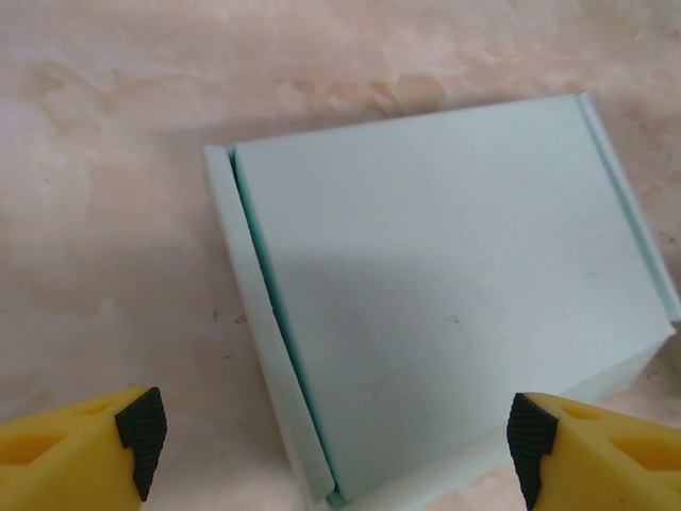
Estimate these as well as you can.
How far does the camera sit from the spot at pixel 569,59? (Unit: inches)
I'd say 9.4 in.

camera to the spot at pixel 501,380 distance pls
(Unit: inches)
About 5.0 in.

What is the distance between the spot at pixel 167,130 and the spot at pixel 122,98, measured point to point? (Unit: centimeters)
About 2.0 cm, straight-line.

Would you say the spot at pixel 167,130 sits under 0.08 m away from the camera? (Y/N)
N

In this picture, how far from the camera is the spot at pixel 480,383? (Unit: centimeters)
Roughly 12.6 cm from the viewpoint.

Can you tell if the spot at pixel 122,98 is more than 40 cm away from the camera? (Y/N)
N

